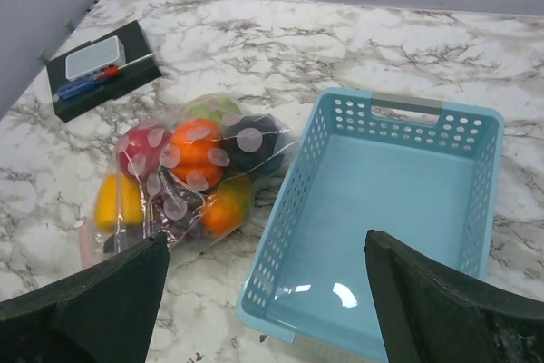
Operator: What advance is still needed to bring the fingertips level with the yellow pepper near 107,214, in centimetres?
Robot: 19.2cm
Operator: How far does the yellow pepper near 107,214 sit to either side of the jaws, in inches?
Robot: 8.5in left
